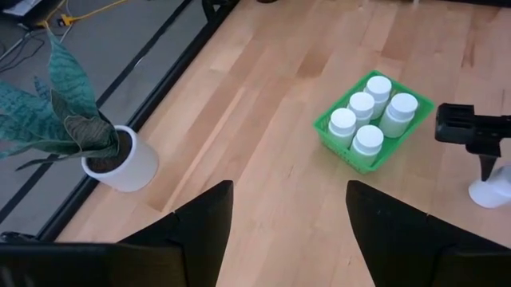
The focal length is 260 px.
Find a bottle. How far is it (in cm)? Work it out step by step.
Position in the image: (400, 111)
Opposite edges: (386, 108), (409, 122)
Apparent size = sqrt((409 - 386)^2 + (122 - 108)^2) = 27 px
True size ≈ 3.7 cm
Distance from the camera = focal length * true size / apparent size = 260 * 3.7 / 27 = 35.6 cm
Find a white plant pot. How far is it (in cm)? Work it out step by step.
Position in the image: (132, 175)
Opposite edges: (103, 182), (143, 142)
Apparent size = sqrt((143 - 103)^2 + (182 - 142)^2) = 57 px
True size ≈ 8.6 cm
Distance from the camera = focal length * true size / apparent size = 260 * 8.6 / 57 = 39.2 cm
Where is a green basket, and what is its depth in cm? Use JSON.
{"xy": [426, 106], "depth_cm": 38.4}
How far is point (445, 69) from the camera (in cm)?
48.1
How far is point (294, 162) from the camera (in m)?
0.44
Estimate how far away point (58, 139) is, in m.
0.31
